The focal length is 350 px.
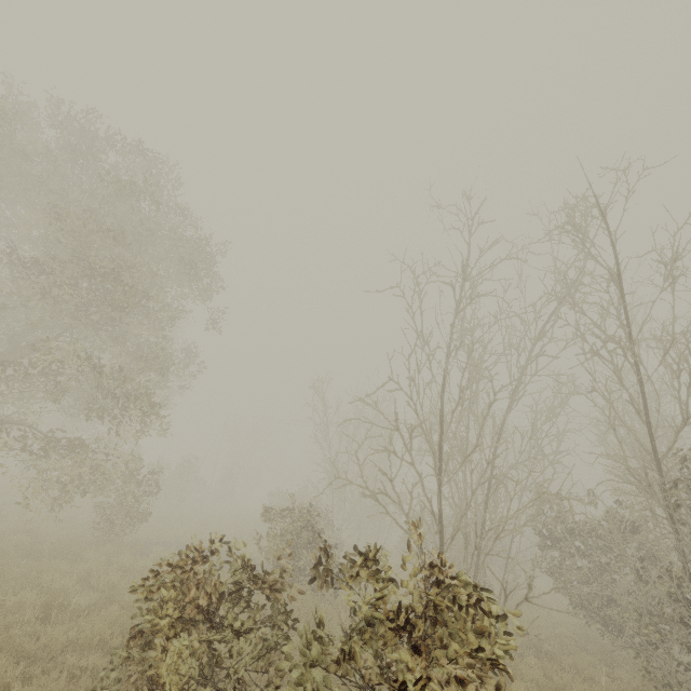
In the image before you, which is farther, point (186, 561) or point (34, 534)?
point (34, 534)

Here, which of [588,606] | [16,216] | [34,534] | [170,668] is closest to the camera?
[170,668]

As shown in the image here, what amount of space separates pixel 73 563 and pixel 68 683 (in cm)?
567

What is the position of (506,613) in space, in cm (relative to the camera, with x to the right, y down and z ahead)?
(167, 277, 357)

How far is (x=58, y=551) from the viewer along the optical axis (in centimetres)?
965

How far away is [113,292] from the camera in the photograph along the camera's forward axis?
974cm

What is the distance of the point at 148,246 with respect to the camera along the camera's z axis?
14148mm

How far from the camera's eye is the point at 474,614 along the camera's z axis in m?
3.61

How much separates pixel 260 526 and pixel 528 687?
20.4 meters

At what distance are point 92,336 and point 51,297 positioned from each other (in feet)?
7.19

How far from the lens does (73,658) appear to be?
17.2ft

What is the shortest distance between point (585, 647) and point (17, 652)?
14.1 meters

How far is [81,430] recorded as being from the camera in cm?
2323

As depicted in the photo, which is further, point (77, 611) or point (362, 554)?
point (77, 611)

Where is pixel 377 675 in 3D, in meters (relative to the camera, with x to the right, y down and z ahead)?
(0.31, 3.22, 3.37)

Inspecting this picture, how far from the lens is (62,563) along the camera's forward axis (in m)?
8.70

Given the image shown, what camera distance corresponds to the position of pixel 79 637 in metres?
5.79

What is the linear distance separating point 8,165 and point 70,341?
266 inches

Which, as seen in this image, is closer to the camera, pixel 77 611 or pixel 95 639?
pixel 95 639

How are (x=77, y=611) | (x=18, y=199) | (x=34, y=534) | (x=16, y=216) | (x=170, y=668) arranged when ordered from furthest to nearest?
(x=18, y=199)
(x=16, y=216)
(x=34, y=534)
(x=77, y=611)
(x=170, y=668)

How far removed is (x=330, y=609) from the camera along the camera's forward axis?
9.56m

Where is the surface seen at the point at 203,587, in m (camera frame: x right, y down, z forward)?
(-1.71, 2.92, 4.17)

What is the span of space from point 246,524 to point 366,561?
24062 mm
